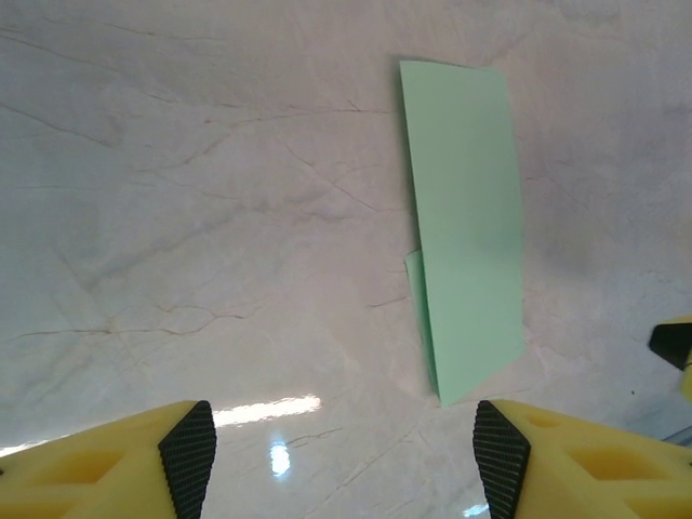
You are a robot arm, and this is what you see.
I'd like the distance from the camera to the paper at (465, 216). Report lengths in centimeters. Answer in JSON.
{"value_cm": 25.7}
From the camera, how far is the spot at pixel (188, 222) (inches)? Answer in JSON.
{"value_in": 6.6}
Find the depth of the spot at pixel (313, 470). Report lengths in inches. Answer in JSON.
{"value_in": 8.2}
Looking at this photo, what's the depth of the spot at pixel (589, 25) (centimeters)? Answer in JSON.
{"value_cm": 32.4}
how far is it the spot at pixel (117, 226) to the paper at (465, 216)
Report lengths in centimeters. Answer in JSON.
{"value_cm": 18.9}
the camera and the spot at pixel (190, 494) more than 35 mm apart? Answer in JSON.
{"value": true}
